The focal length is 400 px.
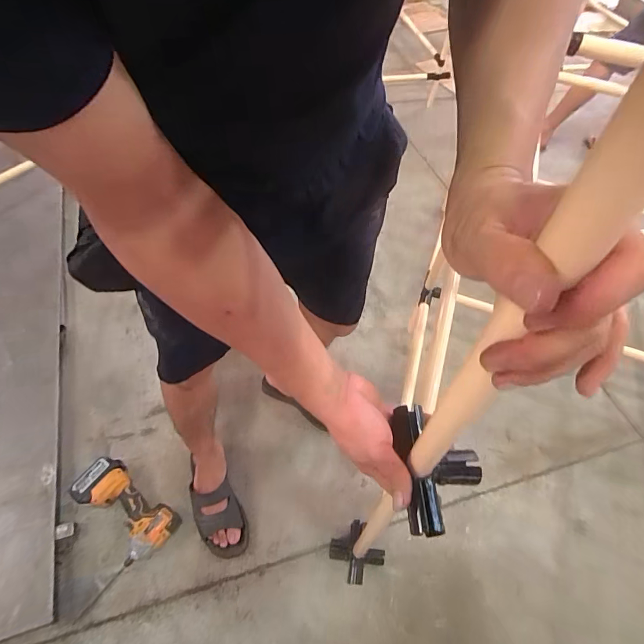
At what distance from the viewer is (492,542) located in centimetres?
106.5

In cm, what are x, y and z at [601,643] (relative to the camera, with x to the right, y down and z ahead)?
(66.6, 76.6, 95.5)

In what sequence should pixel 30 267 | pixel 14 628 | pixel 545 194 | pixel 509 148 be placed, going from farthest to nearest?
pixel 30 267, pixel 14 628, pixel 509 148, pixel 545 194

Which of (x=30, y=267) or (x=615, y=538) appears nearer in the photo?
(x=615, y=538)

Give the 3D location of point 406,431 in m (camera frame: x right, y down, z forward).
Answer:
(0.094, 0.122, 0.445)

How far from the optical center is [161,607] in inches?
37.28

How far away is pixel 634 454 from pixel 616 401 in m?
0.171

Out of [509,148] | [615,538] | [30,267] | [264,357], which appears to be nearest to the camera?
[509,148]

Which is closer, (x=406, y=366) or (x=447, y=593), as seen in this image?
(x=447, y=593)

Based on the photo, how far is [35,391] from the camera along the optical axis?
116.8 centimetres

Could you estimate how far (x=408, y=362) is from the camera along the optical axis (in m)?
1.278

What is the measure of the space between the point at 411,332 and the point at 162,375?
87.9cm

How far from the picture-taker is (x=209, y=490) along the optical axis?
1.007 meters

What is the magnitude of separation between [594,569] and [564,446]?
1.005 ft

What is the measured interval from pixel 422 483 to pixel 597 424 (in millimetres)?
1099

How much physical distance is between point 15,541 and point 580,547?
144.5cm

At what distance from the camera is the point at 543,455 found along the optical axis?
116.2 centimetres

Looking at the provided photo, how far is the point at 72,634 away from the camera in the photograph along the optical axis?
940 millimetres

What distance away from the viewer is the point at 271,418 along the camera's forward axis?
1.180 meters

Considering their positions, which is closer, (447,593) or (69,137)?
(69,137)

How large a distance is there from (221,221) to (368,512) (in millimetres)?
938

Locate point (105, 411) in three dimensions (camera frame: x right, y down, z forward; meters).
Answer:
(-0.637, 0.264, 1.162)

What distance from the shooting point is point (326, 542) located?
1.027m
